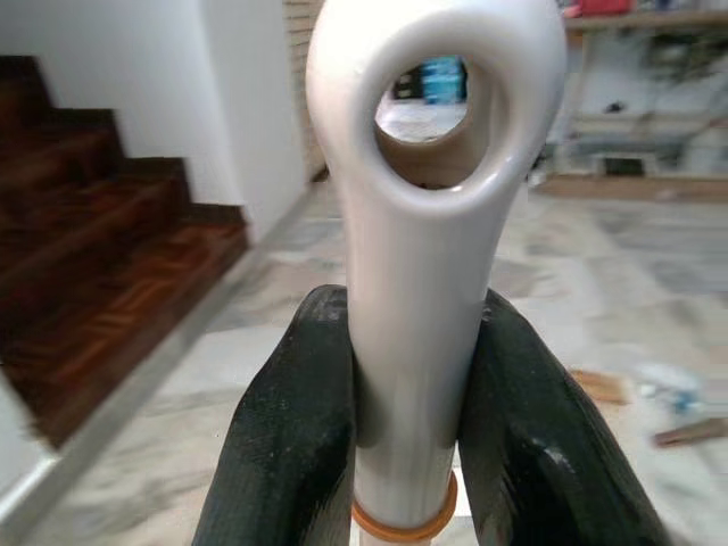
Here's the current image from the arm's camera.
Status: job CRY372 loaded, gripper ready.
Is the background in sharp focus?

No, it's blurry

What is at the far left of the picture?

Dark reddish-brown stairs

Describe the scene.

A glossy white object with a round hole through its top is held between two dark gripper fingers. Behind it is a blurry room with a pale marble-like floor, dark wooden stairs on the left and shelves at the back right. A few small items lie on the floor to the right.

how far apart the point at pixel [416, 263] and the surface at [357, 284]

10 mm

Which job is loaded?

CRY372

